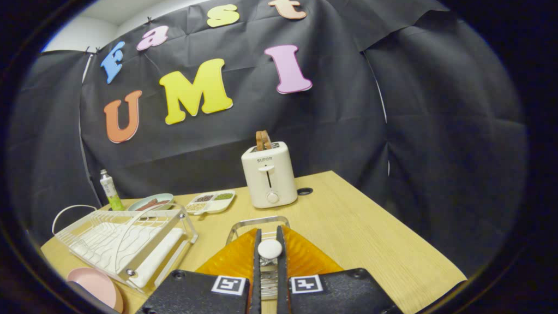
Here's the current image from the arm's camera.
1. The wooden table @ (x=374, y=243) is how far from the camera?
Roughly 9.1 in
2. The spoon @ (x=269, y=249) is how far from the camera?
Roughly 3.9 in
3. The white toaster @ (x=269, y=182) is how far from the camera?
Roughly 16.6 in
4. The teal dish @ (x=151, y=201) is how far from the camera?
Roughly 21.6 in
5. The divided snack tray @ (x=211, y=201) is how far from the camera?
Roughly 20.4 in
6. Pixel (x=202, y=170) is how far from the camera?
Roughly 28.9 in
